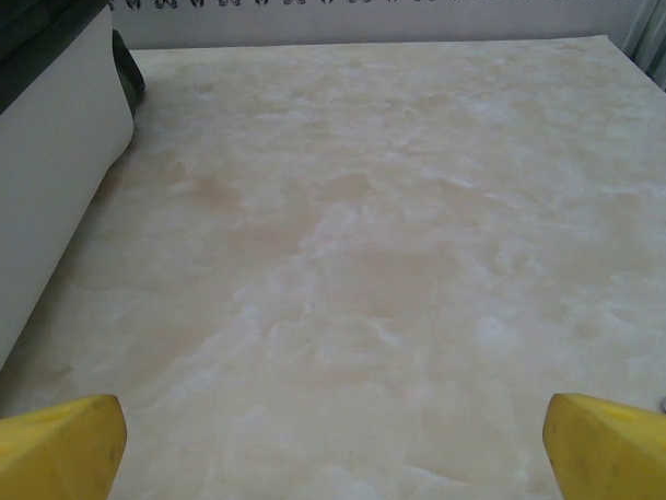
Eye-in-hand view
camera depth of pixel <615, 50>: 38.8 cm
camera depth of pixel <465, 410>: 17.0 cm
pixel <656, 491> camera depth: 6.4 cm
direct distance pixel <465, 410>–pixel <615, 50>: 38.5 cm
